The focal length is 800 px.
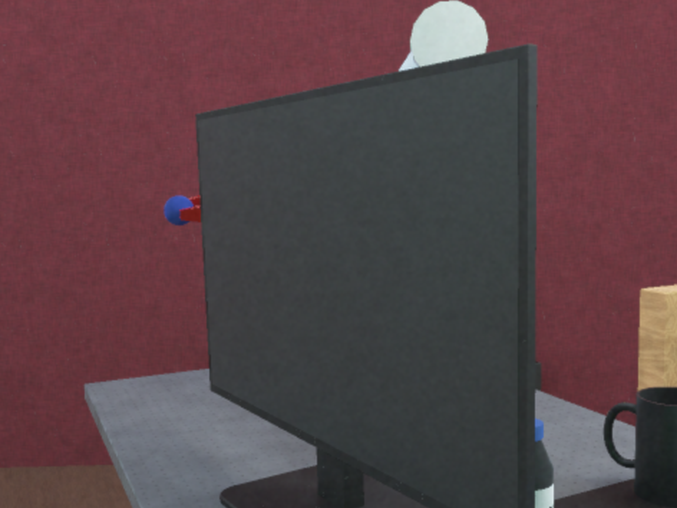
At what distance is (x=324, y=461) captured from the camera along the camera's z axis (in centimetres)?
85.7

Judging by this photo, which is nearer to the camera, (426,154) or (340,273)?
(426,154)

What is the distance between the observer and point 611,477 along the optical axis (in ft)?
3.04

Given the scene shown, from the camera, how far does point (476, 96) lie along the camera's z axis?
59.7 cm

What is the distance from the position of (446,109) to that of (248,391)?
0.50 meters

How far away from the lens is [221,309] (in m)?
1.04

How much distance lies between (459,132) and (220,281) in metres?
0.50

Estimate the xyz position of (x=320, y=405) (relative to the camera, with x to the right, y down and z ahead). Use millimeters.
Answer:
(-19, 159, 834)

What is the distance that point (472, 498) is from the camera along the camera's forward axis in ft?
2.08

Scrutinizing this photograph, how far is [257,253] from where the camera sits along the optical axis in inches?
36.78

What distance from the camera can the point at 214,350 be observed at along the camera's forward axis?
3.513ft

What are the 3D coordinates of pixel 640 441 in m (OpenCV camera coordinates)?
(0.327, 0.202, 0.858)

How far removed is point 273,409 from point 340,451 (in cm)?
14.8

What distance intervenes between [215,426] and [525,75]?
0.78m

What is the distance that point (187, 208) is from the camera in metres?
1.14
